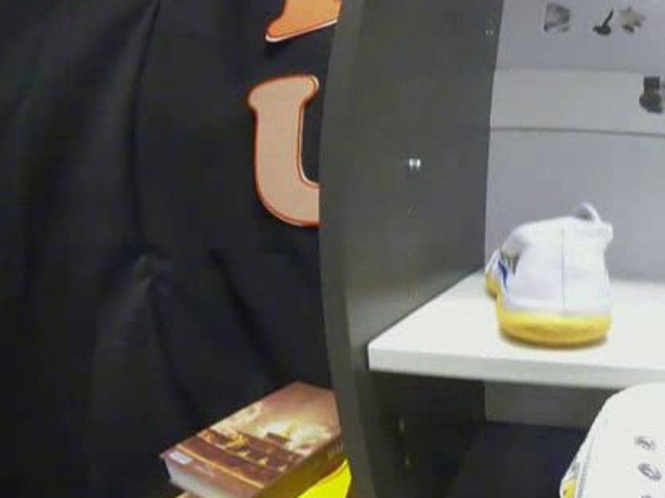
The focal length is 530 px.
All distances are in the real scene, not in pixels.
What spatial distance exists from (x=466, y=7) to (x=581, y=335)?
1.091ft

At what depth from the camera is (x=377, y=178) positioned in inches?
12.54

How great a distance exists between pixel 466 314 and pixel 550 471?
0.616ft

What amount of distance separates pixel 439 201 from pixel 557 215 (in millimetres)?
161

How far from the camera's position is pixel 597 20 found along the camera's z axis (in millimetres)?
461

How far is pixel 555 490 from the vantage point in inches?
14.02

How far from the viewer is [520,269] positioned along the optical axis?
288 mm

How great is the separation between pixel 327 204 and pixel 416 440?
0.196 meters

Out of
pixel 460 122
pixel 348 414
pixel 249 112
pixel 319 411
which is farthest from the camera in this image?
pixel 249 112

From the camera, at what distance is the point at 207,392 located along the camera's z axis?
0.981 m

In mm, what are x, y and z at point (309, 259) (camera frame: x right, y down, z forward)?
(-38, 18, 884)

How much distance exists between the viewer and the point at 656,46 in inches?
17.03

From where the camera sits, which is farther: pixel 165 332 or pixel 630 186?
pixel 165 332

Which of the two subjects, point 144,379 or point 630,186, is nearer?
point 630,186

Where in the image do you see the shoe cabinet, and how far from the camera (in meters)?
[408, 156], 0.350 meters

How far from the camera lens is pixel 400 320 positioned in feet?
1.148

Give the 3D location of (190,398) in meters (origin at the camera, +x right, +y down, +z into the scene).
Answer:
(-0.301, 0.299, 0.992)

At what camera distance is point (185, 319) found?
3.236 ft
